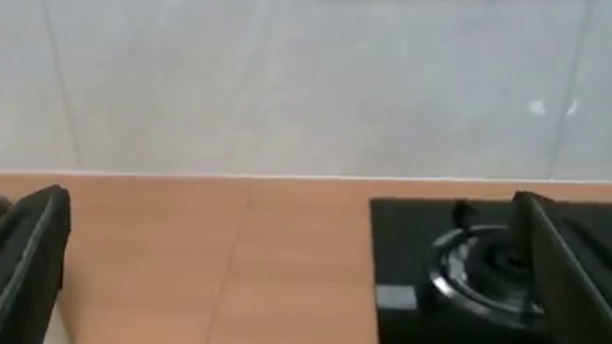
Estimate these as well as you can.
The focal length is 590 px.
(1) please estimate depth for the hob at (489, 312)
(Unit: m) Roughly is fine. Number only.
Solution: 0.68
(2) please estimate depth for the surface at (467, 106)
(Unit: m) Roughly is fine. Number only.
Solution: 0.93
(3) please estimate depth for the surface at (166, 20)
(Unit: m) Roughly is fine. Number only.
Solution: 0.88
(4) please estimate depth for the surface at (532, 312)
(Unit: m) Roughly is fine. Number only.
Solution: 0.68
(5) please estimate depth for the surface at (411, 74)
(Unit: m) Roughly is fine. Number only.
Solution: 0.91
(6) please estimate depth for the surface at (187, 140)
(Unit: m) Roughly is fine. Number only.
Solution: 0.97
